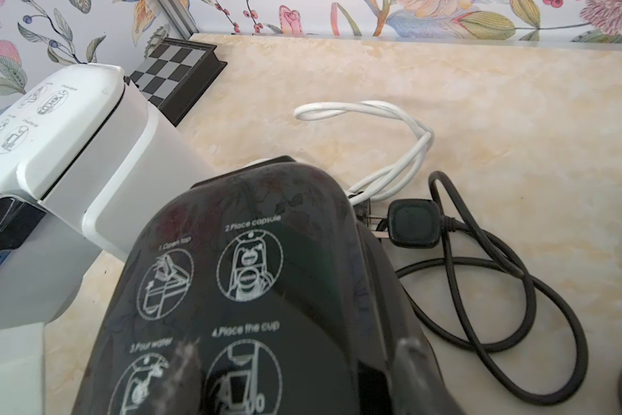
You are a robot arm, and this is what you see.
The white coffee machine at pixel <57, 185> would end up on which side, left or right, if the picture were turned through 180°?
right
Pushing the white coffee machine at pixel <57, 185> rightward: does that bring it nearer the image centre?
yes
